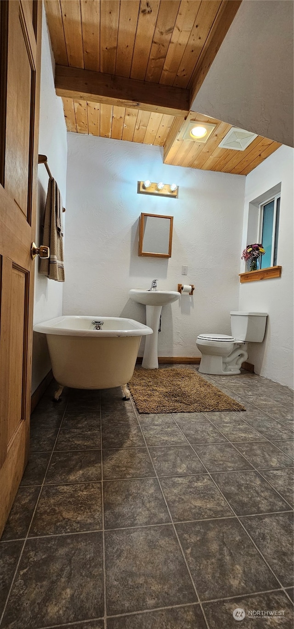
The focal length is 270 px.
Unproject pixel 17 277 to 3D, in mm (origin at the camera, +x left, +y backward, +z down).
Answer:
(417, -867, -119)

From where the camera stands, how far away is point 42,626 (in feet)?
1.80

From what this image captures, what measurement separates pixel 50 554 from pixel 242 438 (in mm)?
1006

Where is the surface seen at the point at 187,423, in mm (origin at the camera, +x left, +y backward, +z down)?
(-230, -1537, 625)

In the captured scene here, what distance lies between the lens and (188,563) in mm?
699

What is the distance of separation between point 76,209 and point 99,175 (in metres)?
0.44

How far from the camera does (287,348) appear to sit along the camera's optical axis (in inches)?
91.5

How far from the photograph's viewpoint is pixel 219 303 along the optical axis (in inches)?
125

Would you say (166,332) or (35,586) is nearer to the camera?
(35,586)

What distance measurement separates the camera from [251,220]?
309 centimetres

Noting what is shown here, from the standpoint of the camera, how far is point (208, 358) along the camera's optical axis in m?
2.65

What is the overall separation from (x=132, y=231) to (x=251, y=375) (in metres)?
1.96

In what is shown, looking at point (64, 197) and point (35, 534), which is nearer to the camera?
point (35, 534)

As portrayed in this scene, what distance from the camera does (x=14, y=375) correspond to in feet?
2.84

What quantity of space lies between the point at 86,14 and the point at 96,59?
342 mm

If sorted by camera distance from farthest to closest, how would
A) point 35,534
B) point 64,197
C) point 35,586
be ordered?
point 64,197
point 35,534
point 35,586

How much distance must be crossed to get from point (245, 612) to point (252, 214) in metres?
3.25

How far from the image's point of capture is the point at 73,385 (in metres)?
1.63

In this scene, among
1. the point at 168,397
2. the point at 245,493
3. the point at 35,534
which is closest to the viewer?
the point at 35,534

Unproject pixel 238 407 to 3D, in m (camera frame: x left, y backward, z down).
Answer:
(-0.61, -1.79, 0.62)

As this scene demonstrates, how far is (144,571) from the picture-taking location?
67 centimetres

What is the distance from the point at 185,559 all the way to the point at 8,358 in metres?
0.73

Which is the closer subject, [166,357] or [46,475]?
[46,475]
